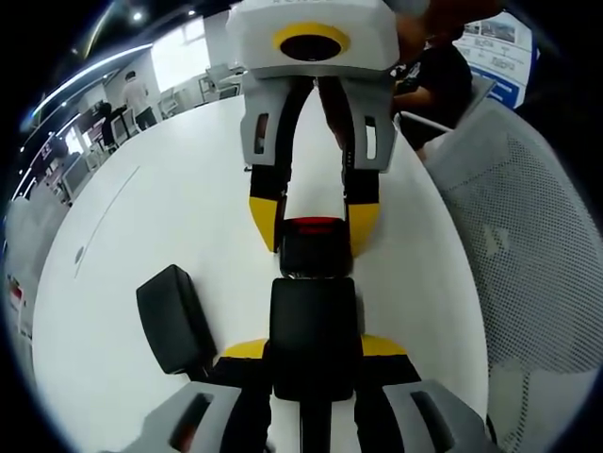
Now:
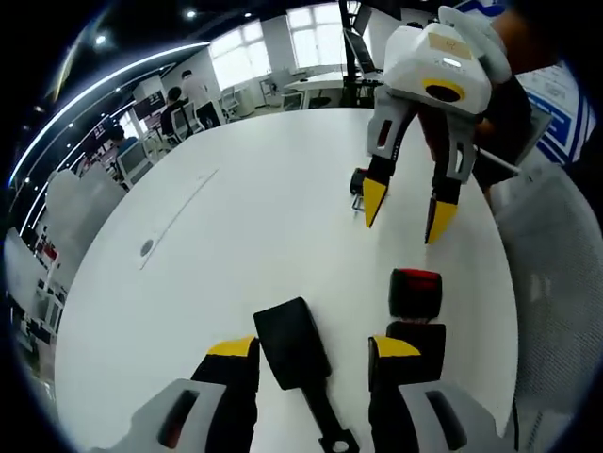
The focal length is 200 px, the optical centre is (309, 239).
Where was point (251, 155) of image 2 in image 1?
[169, 147]
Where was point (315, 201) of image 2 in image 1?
[216, 175]
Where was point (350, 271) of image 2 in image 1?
[244, 238]
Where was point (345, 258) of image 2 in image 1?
[239, 225]
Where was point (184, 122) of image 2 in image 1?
[123, 130]
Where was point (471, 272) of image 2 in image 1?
[402, 222]
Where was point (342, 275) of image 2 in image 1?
[234, 244]
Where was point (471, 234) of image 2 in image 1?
[398, 183]
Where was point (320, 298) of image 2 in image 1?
[211, 273]
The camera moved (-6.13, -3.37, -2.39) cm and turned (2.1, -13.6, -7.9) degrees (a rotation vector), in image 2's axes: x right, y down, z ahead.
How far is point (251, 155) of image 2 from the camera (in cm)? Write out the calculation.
Match in image 1: (169, 147)
Lens distortion: too large to triangulate
Depth by eye ≈ 43.9 cm
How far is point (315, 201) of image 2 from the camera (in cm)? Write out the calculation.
Match in image 1: (216, 175)
Lens distortion: too large to triangulate
Depth by eye ≈ 28.8 cm
